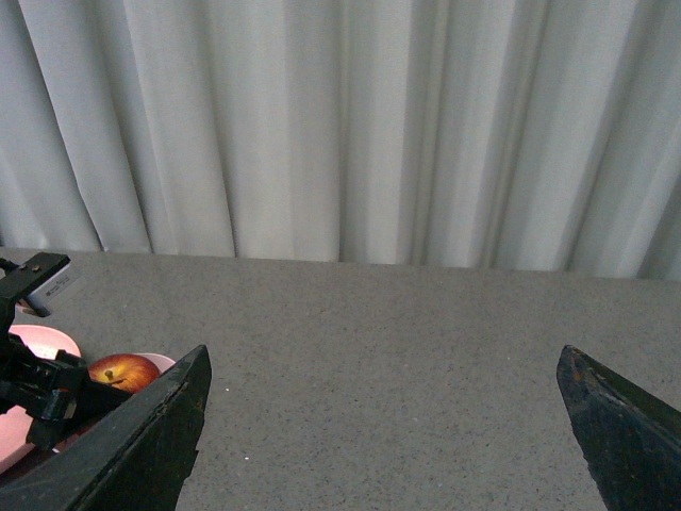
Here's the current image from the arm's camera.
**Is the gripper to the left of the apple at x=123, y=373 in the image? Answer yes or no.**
No

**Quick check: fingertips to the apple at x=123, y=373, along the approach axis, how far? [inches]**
8.8 inches

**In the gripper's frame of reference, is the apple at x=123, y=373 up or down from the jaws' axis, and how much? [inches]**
Down: 9.1 inches

